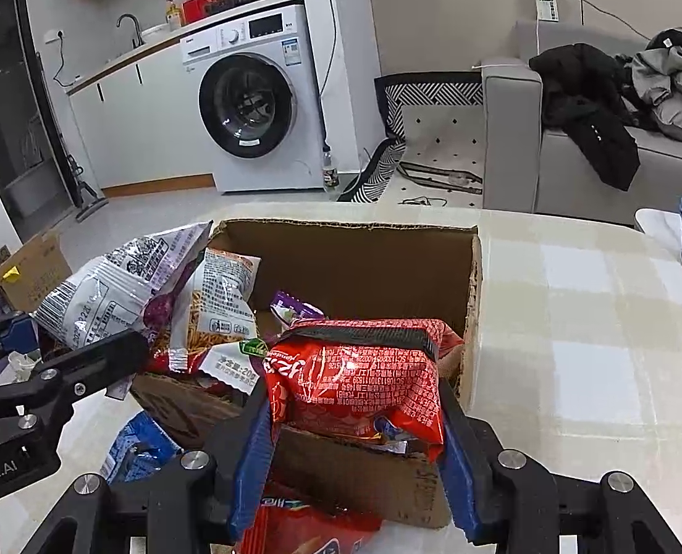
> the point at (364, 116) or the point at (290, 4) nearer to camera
the point at (290, 4)
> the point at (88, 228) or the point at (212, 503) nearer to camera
the point at (212, 503)
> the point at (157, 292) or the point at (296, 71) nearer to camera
the point at (157, 292)
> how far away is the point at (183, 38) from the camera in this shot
1.41 meters
